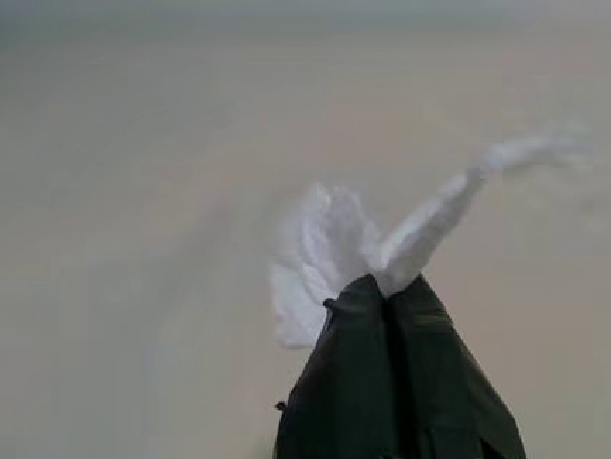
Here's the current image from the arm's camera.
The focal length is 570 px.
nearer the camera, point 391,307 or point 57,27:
point 391,307
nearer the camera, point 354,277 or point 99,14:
point 354,277
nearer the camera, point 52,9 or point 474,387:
point 474,387
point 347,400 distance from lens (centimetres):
6.8
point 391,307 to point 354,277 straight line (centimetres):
1.4
